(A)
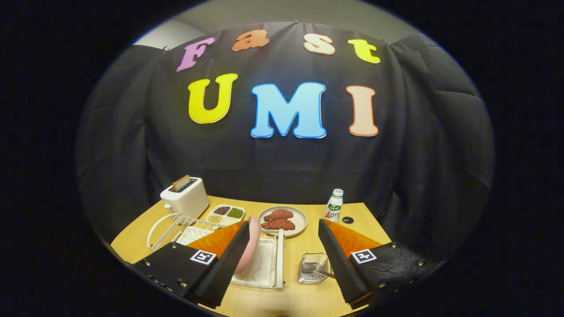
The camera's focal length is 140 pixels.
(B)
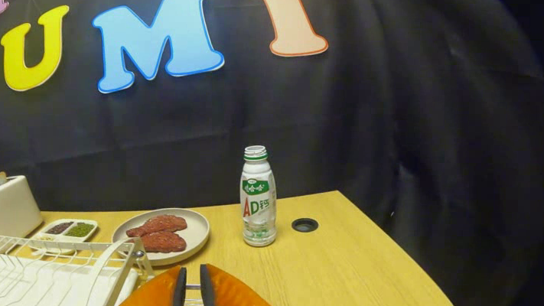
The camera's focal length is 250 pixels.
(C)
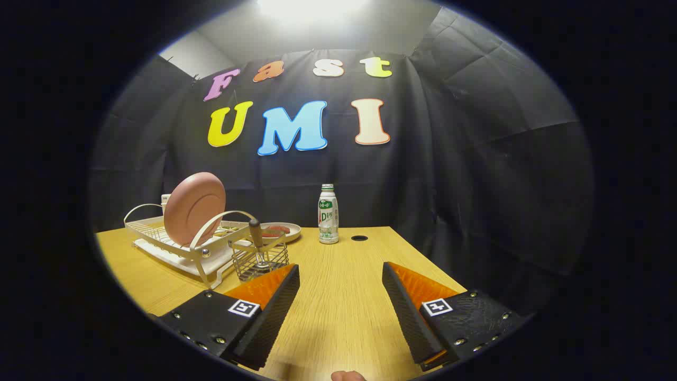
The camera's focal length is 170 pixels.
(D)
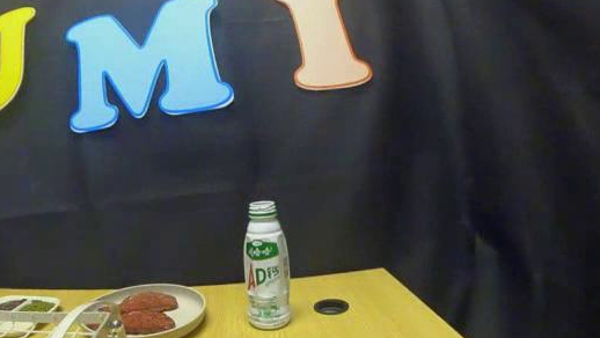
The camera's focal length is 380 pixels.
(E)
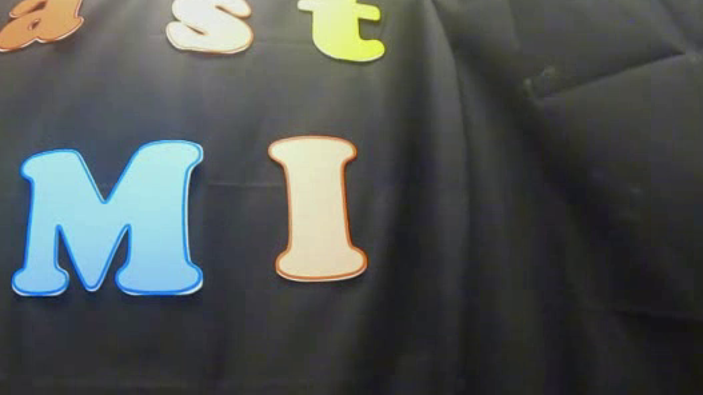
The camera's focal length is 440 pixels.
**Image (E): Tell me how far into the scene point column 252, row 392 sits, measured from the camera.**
64.3 cm.

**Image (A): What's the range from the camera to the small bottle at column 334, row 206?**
46.5 cm.

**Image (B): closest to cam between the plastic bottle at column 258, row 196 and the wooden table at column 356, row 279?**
The wooden table.

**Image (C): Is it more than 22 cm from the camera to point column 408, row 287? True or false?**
False.

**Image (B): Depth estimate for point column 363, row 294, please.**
27.8 cm.

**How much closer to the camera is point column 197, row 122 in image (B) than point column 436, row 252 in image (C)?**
11.6 cm.

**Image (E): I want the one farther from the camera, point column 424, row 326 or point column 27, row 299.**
Point column 424, row 326.

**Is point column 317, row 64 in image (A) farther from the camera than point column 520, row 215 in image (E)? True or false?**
False.

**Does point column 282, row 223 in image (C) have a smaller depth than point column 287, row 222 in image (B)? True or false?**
False.

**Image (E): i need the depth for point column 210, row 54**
81.5 cm.

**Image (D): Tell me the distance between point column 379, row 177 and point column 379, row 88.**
21.1 cm.

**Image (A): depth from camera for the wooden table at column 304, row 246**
42.4 cm.

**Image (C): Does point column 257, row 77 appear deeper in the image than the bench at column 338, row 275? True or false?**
True.

